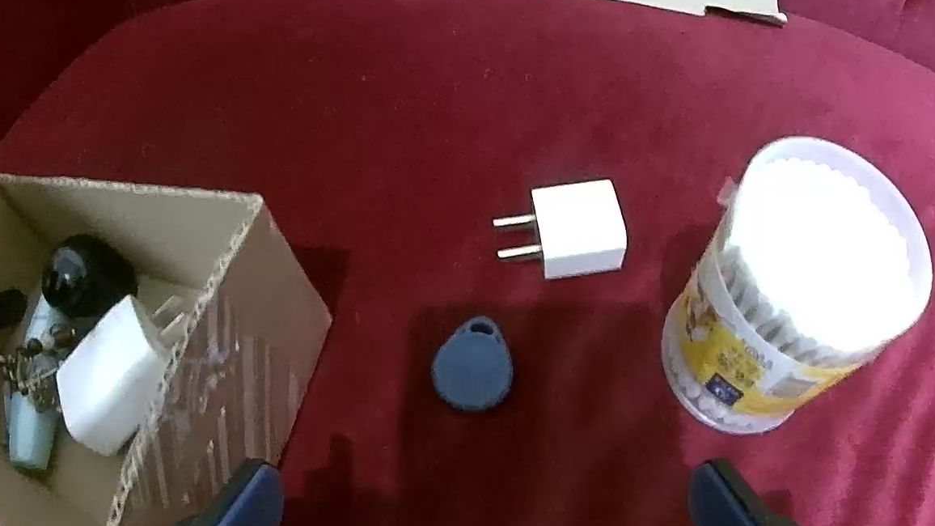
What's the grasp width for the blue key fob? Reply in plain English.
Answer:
In reality, the blue key fob is 2.9 centimeters wide.
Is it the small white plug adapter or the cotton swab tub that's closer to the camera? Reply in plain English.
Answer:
Comparing the small white plug adapter with the cotton swab tub, the nearer to the camera is the cotton swab tub.
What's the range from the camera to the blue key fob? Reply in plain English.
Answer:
The blue key fob is at a depth of 16.8 centimeters.
